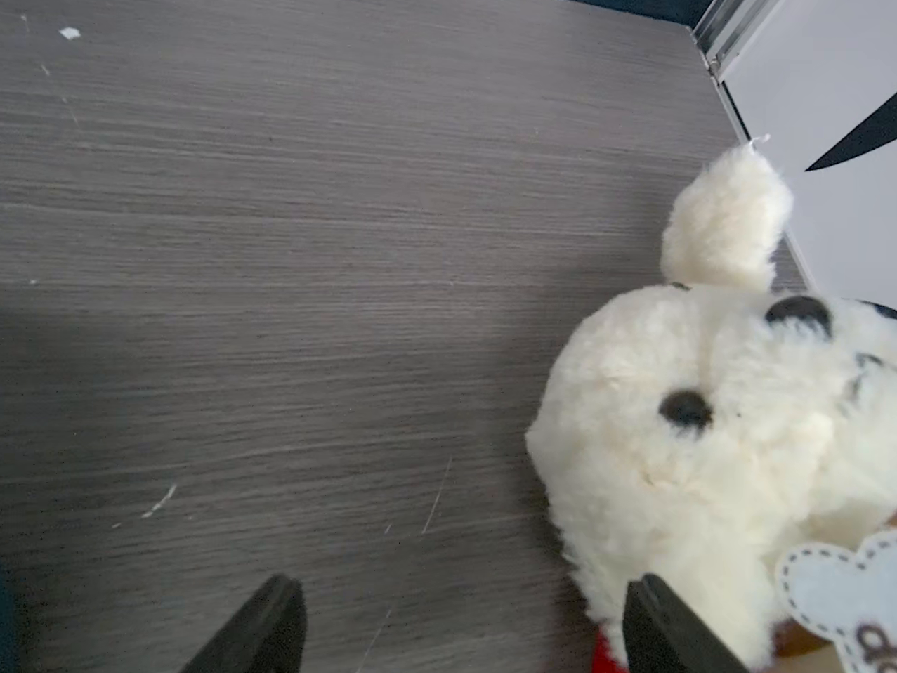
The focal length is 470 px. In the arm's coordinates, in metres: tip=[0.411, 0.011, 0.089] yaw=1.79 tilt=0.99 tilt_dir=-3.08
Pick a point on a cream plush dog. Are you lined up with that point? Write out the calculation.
Cream plush dog: pixel (742, 427)
Spot straight below the gripper: (426, 600)
Gap right in the picture ≈ 0.076 m
Gap up in the picture ≈ 0.039 m
Picture right, in the arm's axes = (cos(yaw), sin(yaw)) = (cos(1.79), sin(1.79)) = (-0.217, 0.976)
Picture up, in the arm's axes = (-sin(yaw), cos(yaw)) = (-0.976, -0.217)
Move = gap right × picture right + gap up × picture up = 0.076 × (-0.217, 0.976) + 0.039 × (-0.976, -0.217) = (-0.055, 0.066) m
Target = tip + move = (0.411, 0.011) + (-0.055, 0.066) = (0.356, 0.077) m
Length of the move = √((-0.055)² + 0.066²) = 0.086 m
Lined up (within 0.02 m)? 0.086 ≥ 0.02, so no
